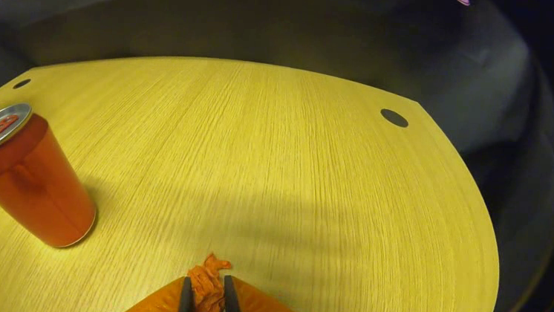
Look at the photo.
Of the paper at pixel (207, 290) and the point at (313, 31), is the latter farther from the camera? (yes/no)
Yes.
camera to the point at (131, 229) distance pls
15.0 cm or so.
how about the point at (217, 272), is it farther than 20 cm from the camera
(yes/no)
No.
